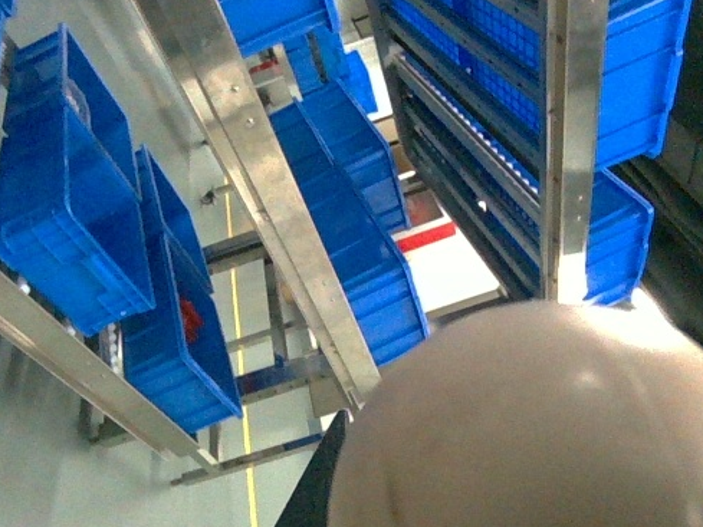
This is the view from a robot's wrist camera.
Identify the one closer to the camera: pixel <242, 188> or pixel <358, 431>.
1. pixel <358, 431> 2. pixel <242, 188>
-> 1
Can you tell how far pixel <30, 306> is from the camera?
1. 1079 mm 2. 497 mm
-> 1
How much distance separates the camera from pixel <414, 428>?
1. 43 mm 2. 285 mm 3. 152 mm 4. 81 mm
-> 4
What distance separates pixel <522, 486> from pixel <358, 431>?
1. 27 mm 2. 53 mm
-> 1
